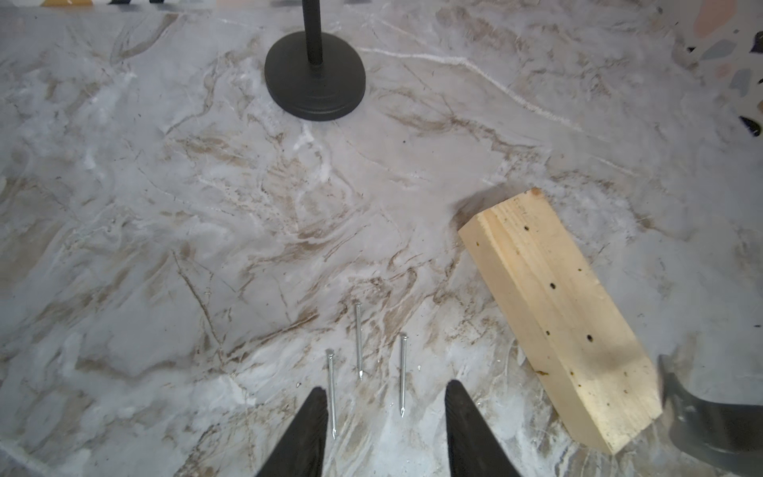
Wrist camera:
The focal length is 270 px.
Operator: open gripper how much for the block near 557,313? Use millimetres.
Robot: 86 millimetres or so.
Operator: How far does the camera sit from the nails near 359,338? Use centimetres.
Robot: 23.1 centimetres or so.
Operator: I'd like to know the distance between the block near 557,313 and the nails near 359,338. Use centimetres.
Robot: Close to 16.8 centimetres.
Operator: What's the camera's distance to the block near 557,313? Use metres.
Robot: Roughly 0.224 metres from the viewpoint.
